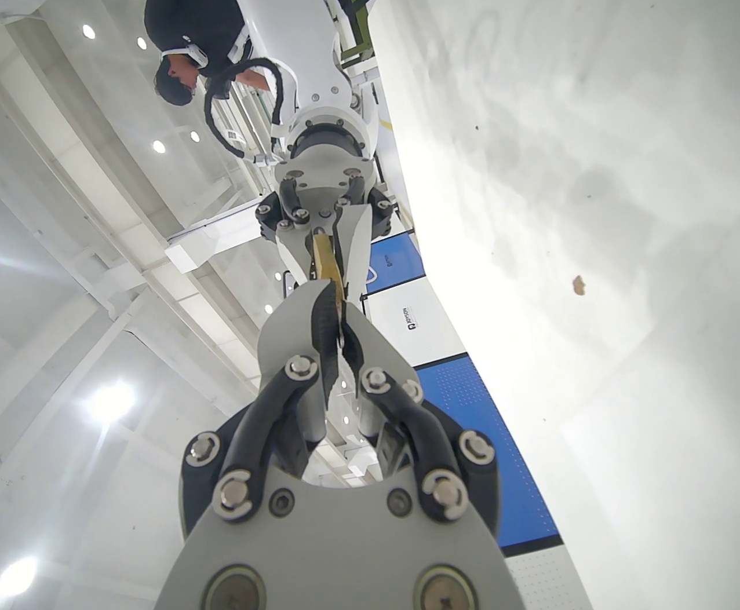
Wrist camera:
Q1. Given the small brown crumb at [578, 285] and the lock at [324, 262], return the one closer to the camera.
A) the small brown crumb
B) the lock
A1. B

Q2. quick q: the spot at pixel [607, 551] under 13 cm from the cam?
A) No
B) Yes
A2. A

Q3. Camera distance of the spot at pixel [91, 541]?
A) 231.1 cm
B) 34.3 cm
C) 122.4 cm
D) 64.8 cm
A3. A

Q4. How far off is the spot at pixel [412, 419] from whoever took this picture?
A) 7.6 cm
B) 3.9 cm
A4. A

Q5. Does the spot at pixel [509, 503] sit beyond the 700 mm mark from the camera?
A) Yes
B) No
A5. A

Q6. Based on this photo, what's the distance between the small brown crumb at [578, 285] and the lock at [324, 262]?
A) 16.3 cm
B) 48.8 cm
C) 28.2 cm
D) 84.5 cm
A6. A

